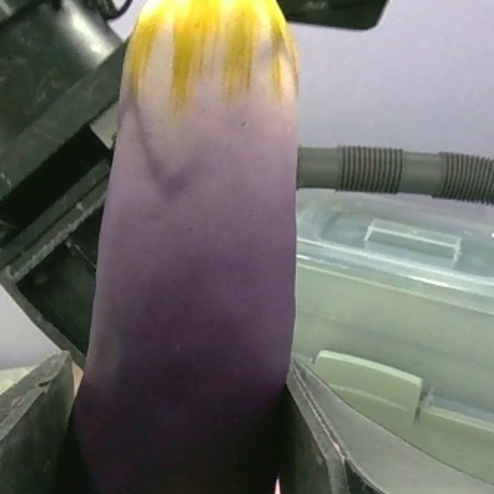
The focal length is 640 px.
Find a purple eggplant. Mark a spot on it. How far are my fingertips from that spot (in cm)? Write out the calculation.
Where the fingertips would meet: pixel (177, 373), depth ≈ 14.9 cm
Purple eggplant: pixel (166, 476), depth ≈ 11.7 cm
Ahead = object depth − fingertip depth = 11.7 − 14.9 = -3.2 cm
Right of the fingertips ≈ -0.1 cm
Down from the fingertips ≈ 1.5 cm
Total distance = √(ahead² + right² + down²) = √((-3.2)² + (-0.1)² + 1.5²) = 3.5 cm
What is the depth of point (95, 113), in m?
0.177
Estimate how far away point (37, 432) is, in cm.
12.0
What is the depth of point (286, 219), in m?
0.116
